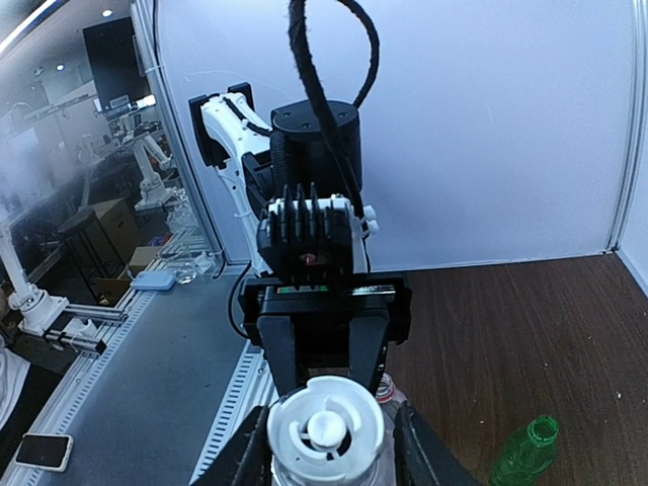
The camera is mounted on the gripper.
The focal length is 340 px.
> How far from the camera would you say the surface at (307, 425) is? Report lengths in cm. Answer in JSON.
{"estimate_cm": 7.8}
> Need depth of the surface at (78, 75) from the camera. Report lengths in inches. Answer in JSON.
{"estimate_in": 108.0}
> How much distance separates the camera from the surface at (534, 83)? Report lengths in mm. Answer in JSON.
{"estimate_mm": 527}
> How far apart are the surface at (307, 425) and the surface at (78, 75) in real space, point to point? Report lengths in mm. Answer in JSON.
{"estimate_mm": 4229}
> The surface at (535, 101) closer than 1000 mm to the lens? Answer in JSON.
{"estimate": true}
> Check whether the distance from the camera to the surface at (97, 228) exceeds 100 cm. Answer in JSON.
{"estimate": true}
